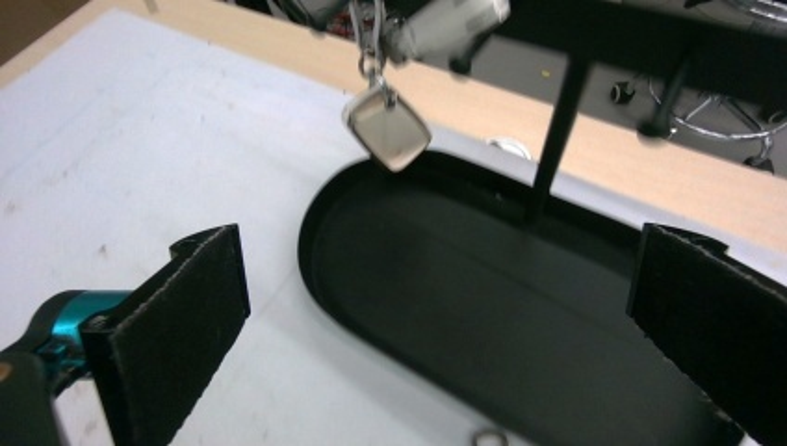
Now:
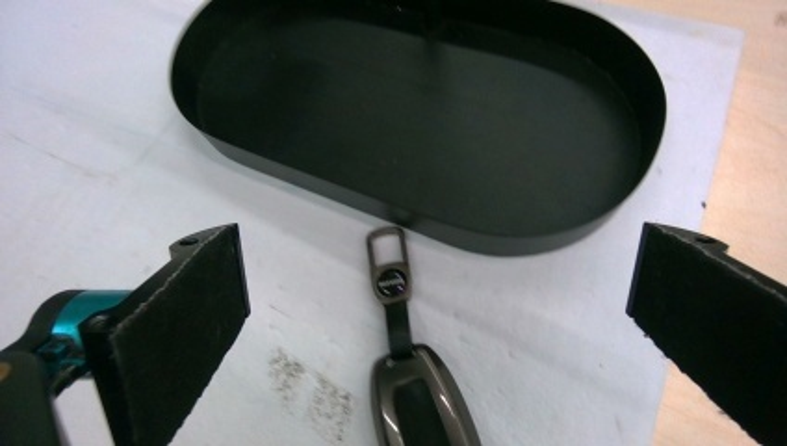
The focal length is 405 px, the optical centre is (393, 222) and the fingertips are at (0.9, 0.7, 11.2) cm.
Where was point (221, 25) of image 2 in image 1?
[338, 186]
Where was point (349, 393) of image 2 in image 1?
out of view
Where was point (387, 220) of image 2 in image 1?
[489, 419]
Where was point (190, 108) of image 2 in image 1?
[306, 270]
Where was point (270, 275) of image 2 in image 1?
out of view
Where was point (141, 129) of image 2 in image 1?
[260, 283]
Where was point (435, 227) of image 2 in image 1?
out of view
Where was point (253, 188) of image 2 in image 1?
[362, 364]
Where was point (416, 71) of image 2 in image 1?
[513, 265]
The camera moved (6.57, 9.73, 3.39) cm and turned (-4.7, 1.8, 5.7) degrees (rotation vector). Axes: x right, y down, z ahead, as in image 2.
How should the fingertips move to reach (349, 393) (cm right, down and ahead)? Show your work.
Match in image 1: out of view, so can't triangulate
Depth by eye ≈ 19.5 cm
Right of the camera = (x - centre x) * depth / focal length = (349 - 393) * 19.5 / 405 = -2.1 cm
Down from the camera = (y - centre y) * depth / focal length = (393 - 222) * 19.5 / 405 = 8.2 cm
Offset = (right, down, depth) - fingertips = (-2.1, 8.2, 19.5) - (0.9, 0.7, 11.2) = (-3.0, 7.5, 8.3) cm
Between the fingers? no
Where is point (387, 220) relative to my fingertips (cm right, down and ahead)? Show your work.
Match in image 1: (489, 419)
Lens distortion: small
Without the rotation = (489, 419) rotated by (4.7, -1.8, -5.7) degrees = (489, 369)
Parallax in y = 369 - 220 = 149 px
Pixels from centre = 369 - 222 = 147 px
Depth = (focal length * move down - pixels from centre * move ahead) / parallax = (405 * 9.73 - 147 * 3.39) / 149 = (3940.65 - 498.33) / 149 = 3442.32 / 149 = 23.1 cm
Right of the camera = (x - centre x) * depth / focal length = (387 - 393) * 23.1 / 405 = -0.3 cm
Down from the camera = (y - centre y) * depth / focal length = (220 - 222) * 23.1 / 405 = -0.1 cm
Offset = (right, down, depth) - fingertips = (-0.3, -0.1, 23.1) - (0.9, 0.7, 11.2) = (-1.2, -0.8, 11.9) cm
Between the fingers? no
